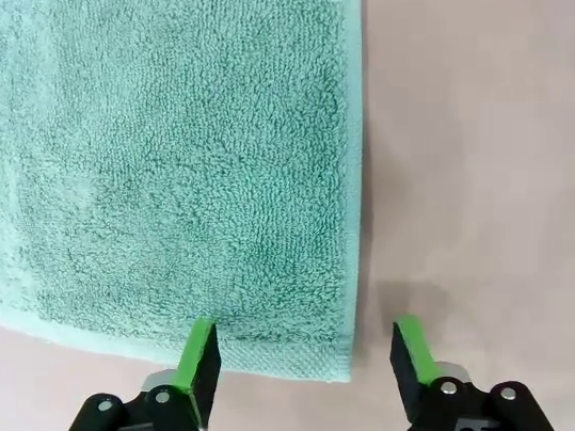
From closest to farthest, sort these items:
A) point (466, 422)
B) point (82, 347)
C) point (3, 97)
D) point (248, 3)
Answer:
1. point (466, 422)
2. point (248, 3)
3. point (3, 97)
4. point (82, 347)

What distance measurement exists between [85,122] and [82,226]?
0.159ft

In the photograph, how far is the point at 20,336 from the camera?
0.670 feet

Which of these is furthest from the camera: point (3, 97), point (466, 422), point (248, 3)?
point (3, 97)

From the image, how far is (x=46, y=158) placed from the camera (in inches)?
6.06

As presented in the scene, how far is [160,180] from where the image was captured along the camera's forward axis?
0.147 m

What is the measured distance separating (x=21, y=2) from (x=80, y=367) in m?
0.203

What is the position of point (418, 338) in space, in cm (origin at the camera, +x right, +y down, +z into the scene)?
(4.4, 4.2, 12.1)

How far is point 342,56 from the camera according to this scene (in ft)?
0.395

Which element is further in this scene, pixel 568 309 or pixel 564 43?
pixel 568 309

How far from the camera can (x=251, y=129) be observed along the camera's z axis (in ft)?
0.440

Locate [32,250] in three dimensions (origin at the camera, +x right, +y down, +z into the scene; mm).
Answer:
(-136, 17, 174)

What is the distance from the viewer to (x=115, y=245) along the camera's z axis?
162 mm

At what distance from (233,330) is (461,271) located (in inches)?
3.91

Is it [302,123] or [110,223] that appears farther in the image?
[110,223]

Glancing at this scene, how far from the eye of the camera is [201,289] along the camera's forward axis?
0.160 m

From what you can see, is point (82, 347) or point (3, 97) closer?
point (3, 97)

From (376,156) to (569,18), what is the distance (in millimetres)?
91

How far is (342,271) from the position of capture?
5.73 inches

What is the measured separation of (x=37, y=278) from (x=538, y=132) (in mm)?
244

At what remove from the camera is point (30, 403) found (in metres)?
0.235

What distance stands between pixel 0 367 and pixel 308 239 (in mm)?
273

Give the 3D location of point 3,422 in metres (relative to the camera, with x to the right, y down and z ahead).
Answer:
(-0.288, 0.202, 0.270)
